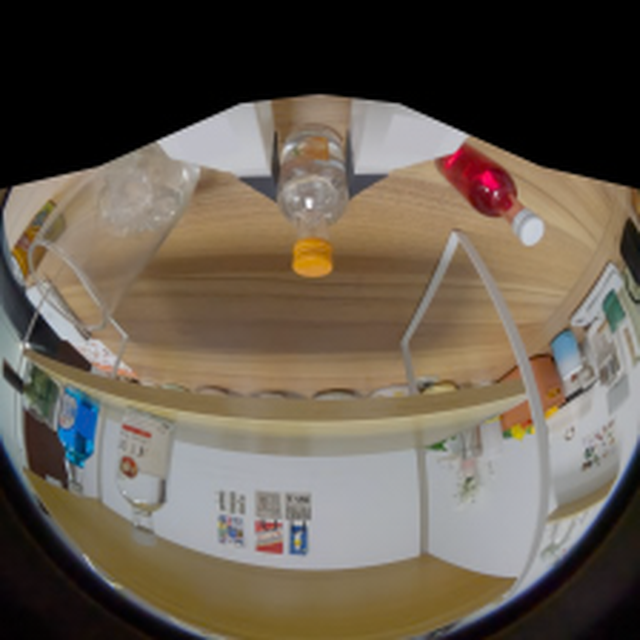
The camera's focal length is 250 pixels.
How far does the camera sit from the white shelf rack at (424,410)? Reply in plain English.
The range from the camera to the white shelf rack at (424,410) is 10.4 cm.

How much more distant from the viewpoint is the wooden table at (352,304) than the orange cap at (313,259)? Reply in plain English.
Seen from the camera, the wooden table at (352,304) lies further off than the orange cap at (313,259) by about 19.8 cm.

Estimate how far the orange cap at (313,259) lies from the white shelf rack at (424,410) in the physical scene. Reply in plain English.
Measured in 3D, the distance from the white shelf rack at (424,410) to the orange cap at (313,259) is 8.4 cm.

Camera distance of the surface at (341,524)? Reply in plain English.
Looking through the camera, the surface at (341,524) is about 133.1 cm away.

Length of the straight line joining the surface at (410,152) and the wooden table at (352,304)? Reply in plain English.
distance from the surface at (410,152) to the wooden table at (352,304) is roughly 22.0 cm

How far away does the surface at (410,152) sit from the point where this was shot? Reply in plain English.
The camera sees the surface at (410,152) at a depth of 7.2 cm.

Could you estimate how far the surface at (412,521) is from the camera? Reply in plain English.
The surface at (412,521) lies at roughly 130.1 cm from the camera.

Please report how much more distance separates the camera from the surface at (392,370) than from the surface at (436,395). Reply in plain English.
From the camera, the surface at (392,370) is more distant than the surface at (436,395) by 33.5 cm.

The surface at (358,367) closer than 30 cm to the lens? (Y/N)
N.

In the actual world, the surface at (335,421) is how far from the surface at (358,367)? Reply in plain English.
The distance from the surface at (335,421) to the surface at (358,367) is 33.7 cm.

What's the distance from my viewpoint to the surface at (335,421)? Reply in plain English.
From the lens, the surface at (335,421) is about 10.2 cm away.

